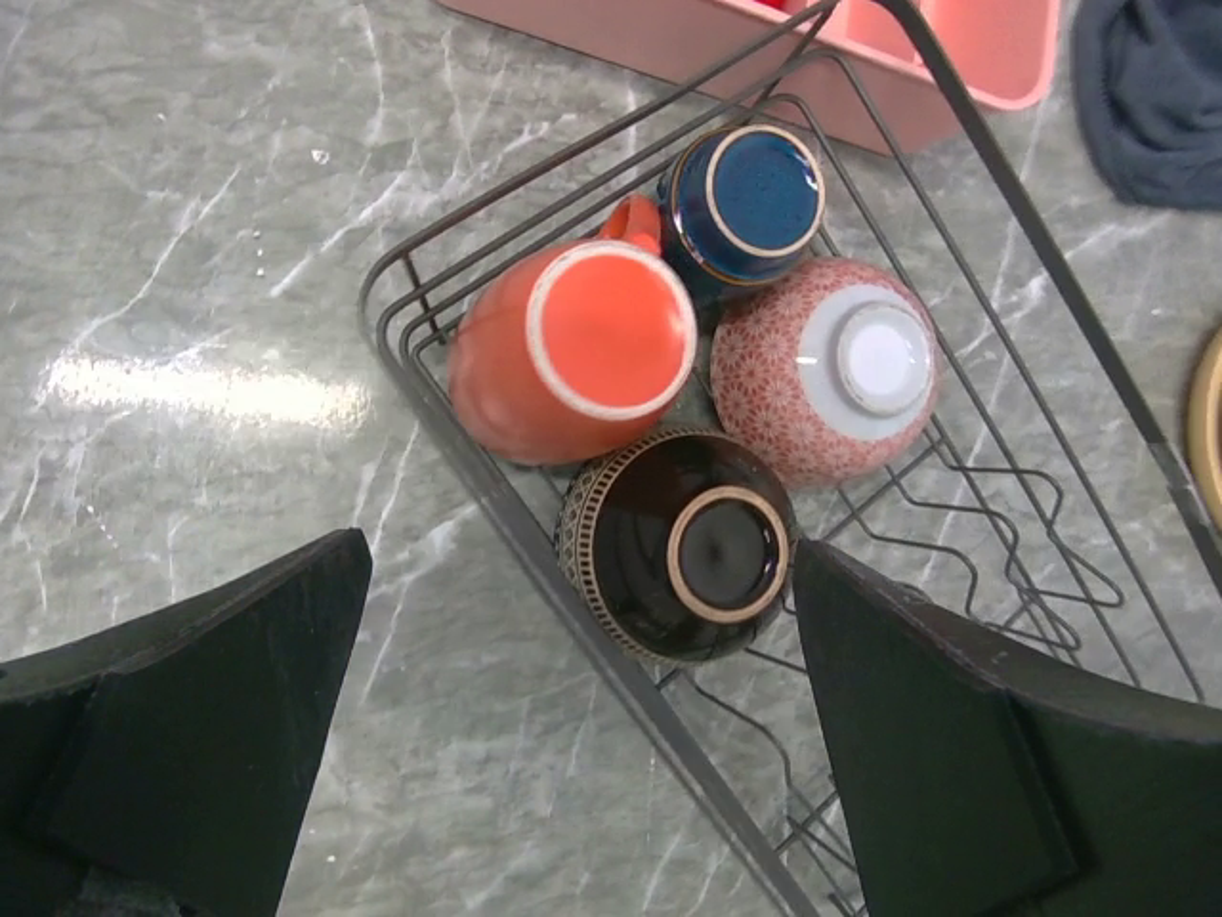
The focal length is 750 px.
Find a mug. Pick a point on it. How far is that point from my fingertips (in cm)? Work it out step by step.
Where the fingertips would meet: at (578, 552), depth ≈ 14.9 cm
Mug: at (575, 352), depth ≈ 23.4 cm
Ahead = object depth − fingertip depth = 23.4 − 14.9 = 8.5 cm
Right of the fingertips ≈ -0.4 cm
Down from the fingertips ≈ -5.2 cm
Total distance = √(ahead² + right² + down²) = √(8.5² + (-0.4)² + (-5.2)²) = 10.0 cm
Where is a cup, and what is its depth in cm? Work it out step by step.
Pixel: (739, 195)
Edges: (718, 130), (762, 286)
Apparent size = √((762 − 718)² + (286 − 130)²) = 162 px
True size ≈ 6.1 cm
Depth = focal length × true size ÷ apparent size = 750 × 6.1 ÷ 162 = 28.2 cm
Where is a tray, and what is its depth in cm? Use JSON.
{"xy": [995, 516], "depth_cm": 44.2}
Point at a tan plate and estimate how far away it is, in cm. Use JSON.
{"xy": [1207, 381], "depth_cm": 47.4}
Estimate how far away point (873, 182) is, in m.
0.42
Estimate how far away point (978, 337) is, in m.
0.44
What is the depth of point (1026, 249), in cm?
45.2
